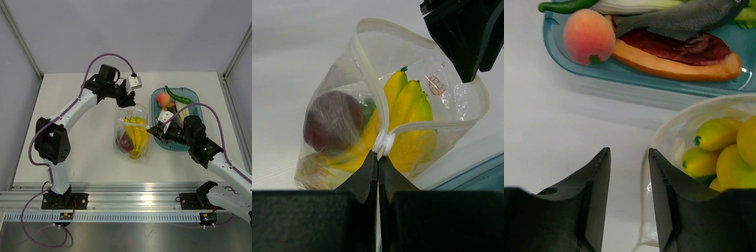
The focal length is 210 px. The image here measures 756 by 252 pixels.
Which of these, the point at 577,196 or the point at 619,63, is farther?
the point at 619,63

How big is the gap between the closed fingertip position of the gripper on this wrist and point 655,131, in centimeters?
19.2

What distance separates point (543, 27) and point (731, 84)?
0.30 metres

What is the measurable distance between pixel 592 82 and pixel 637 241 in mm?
275

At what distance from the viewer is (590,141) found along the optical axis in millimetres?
350

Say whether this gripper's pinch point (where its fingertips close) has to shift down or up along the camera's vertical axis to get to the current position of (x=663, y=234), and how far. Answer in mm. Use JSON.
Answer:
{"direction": "down", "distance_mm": 29}

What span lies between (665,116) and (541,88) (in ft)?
0.75

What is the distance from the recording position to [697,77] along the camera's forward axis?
0.32 metres

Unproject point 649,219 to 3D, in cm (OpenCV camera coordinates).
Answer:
(3.1, 14.7, 32.0)

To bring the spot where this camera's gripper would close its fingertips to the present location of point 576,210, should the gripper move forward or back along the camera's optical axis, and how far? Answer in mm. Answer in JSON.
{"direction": "back", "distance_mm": 90}

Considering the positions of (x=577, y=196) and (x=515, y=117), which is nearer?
(x=577, y=196)

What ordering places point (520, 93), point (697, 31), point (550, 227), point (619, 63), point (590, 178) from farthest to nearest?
1. point (520, 93)
2. point (619, 63)
3. point (697, 31)
4. point (590, 178)
5. point (550, 227)

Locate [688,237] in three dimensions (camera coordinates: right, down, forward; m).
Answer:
(0.017, 0.033, 0.059)

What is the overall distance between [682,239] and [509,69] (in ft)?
1.41

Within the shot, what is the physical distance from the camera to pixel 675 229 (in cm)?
6.8

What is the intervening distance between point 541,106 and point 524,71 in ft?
0.26

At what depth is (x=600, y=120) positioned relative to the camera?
0.35 metres

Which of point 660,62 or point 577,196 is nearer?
point 577,196

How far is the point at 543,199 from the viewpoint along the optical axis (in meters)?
0.04

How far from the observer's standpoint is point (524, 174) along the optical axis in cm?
35.5

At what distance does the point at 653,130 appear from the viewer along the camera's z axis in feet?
1.11

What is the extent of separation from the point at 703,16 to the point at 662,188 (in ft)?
0.98

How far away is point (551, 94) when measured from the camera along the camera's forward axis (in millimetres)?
371

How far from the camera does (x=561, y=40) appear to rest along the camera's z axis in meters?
0.30

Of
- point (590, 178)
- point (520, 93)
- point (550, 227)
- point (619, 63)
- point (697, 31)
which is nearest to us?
point (550, 227)

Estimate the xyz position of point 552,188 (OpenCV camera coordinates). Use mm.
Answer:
(-30, 24, 79)

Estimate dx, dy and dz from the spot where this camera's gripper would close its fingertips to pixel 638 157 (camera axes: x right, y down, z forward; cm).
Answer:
(1.2, 3.1, 18.7)
